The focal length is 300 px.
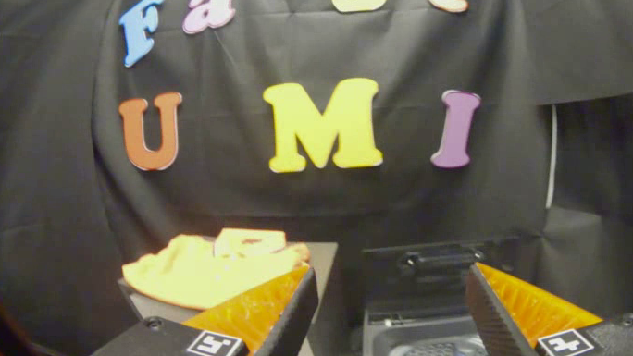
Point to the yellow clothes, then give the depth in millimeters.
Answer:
(208,268), 461 millimeters

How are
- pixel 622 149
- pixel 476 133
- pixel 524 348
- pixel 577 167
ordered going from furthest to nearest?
1. pixel 476 133
2. pixel 577 167
3. pixel 622 149
4. pixel 524 348

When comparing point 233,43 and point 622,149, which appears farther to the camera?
point 233,43

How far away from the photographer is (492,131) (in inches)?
34.00

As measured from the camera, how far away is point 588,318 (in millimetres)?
64

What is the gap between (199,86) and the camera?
0.98 metres

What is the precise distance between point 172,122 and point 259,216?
1.688 ft

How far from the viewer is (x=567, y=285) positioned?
26.01 inches

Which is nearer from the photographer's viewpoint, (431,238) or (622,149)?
(622,149)

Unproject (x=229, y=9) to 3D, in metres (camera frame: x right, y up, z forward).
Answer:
(-0.375, 0.688, 0.910)

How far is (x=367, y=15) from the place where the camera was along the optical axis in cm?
85.2

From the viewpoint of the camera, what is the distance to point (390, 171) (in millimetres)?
944

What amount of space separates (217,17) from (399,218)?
1079 millimetres

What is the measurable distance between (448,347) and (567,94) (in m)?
0.83

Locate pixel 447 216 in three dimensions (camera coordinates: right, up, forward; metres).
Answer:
(0.441, -0.161, 0.948)

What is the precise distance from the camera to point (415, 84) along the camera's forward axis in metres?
0.88

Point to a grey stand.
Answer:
[322, 280]

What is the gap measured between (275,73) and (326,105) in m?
0.22

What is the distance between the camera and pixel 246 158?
1.00m
